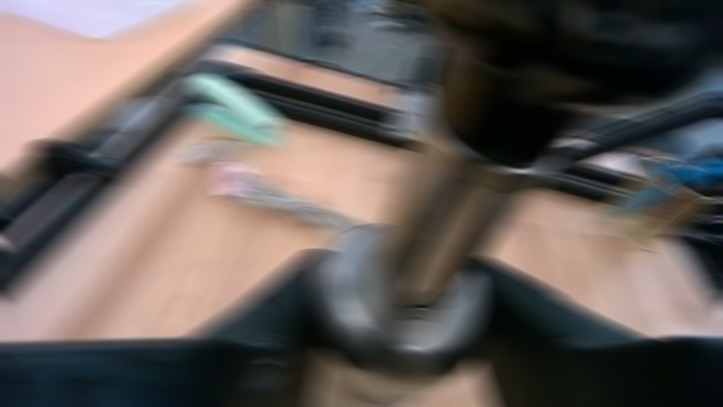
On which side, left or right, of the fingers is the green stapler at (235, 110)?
Left
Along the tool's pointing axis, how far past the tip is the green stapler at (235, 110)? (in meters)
0.332 m
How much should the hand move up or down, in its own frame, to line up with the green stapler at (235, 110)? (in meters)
Up 0.018 m
